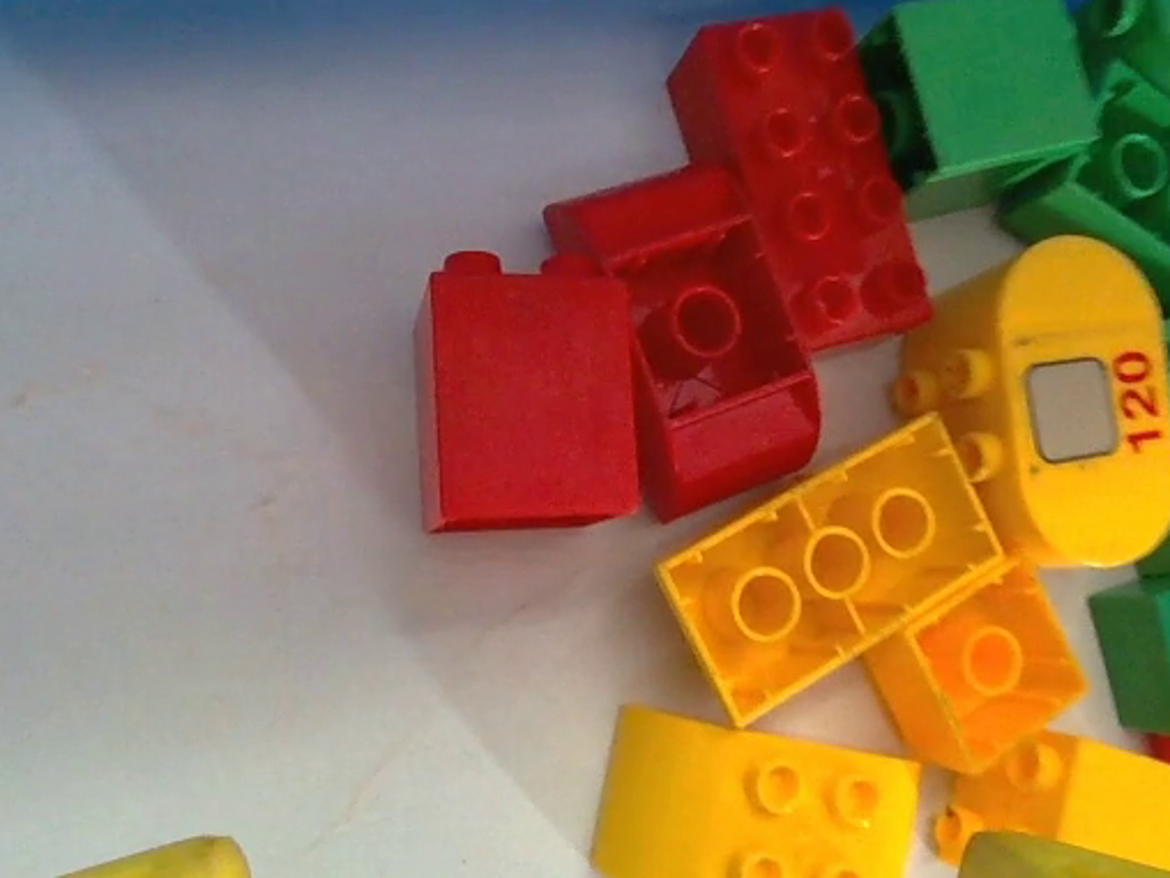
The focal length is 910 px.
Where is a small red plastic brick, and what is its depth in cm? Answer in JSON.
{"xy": [528, 443], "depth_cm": 14.0}
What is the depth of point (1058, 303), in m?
0.168
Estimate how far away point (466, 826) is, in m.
0.165
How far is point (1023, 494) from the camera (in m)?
0.165
